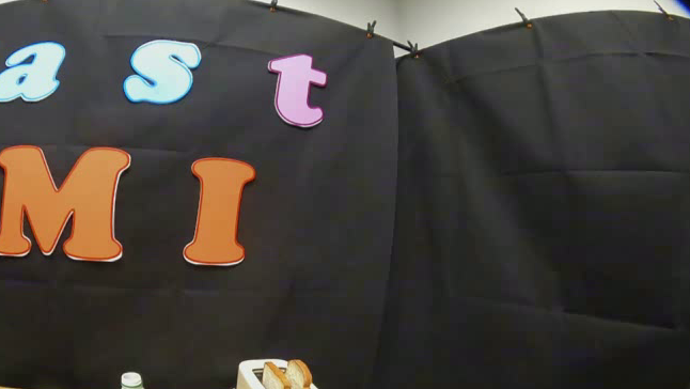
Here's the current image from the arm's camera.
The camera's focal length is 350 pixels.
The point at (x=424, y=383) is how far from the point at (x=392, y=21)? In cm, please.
192.1 cm

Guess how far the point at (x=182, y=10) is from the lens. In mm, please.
807 mm

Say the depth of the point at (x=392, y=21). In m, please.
1.715 m

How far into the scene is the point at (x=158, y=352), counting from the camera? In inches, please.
26.8 in

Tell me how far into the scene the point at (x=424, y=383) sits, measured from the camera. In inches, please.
30.6 in

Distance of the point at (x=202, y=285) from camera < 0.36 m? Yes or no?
No

